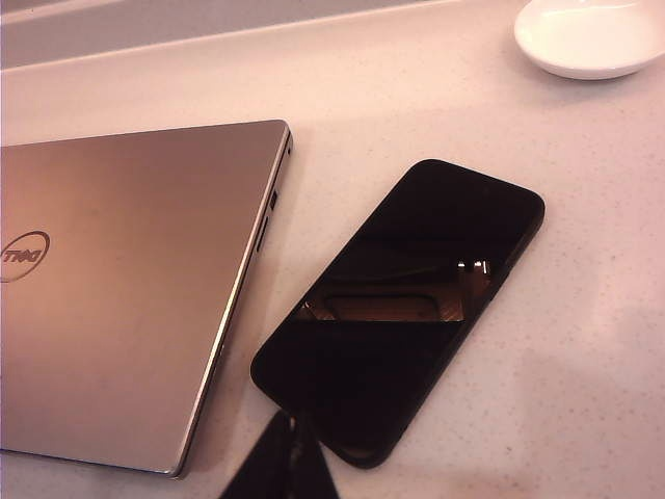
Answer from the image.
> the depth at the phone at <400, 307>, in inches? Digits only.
9.2
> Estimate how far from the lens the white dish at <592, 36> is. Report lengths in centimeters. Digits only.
32.3
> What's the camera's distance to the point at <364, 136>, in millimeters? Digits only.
330
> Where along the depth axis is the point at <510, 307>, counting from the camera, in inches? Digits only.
9.1
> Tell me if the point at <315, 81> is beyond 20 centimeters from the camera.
yes
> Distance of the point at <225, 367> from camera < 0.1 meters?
no
